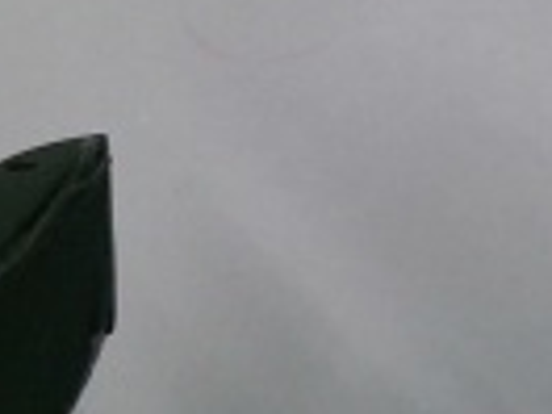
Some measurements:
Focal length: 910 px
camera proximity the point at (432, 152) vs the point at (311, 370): The point at (311, 370)
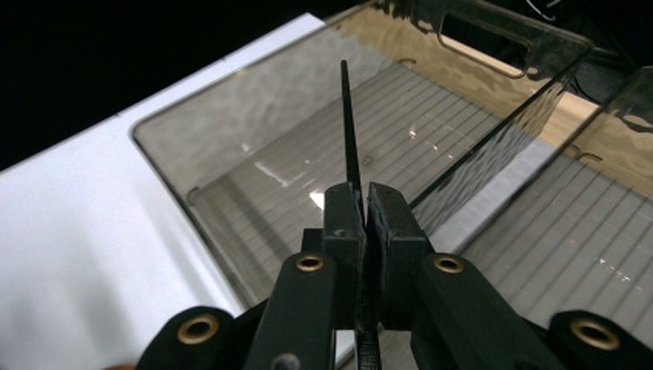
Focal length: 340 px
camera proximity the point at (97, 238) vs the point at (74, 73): The point at (97, 238)
